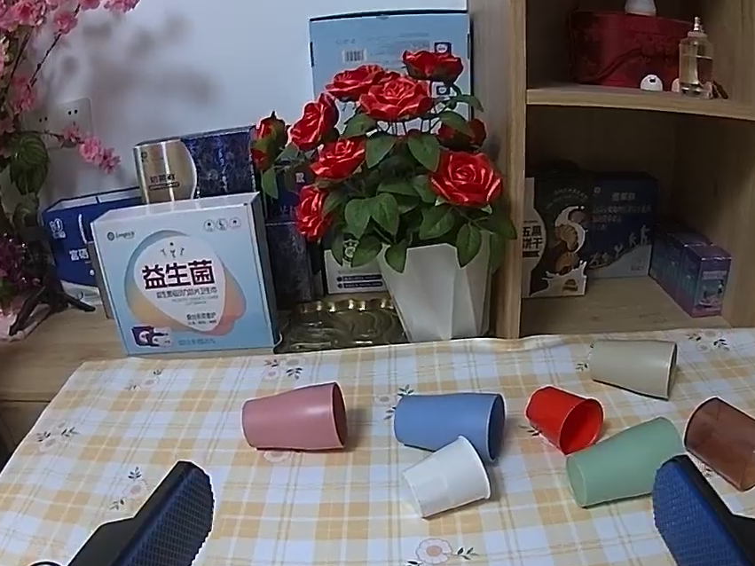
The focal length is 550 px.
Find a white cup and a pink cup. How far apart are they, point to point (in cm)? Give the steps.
White cup: at (450, 478), depth ≈ 47.0 cm
Pink cup: at (302, 419), depth ≈ 54.5 cm
Offset in the image plane ≈ 15.4 cm
Depth offset = 54.5 - 47.0 = 7.5 cm
Total distance = sqrt(offset in the image plane^2 + depth offset^2) = sqrt(15.4^2 + 7.5^2) = 17.1 cm
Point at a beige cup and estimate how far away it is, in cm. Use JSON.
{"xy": [642, 366], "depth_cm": 62.3}
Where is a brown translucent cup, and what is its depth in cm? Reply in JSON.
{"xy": [726, 438], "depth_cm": 48.5}
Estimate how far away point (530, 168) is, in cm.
94.4
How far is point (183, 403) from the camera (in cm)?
65.6
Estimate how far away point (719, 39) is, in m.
0.763
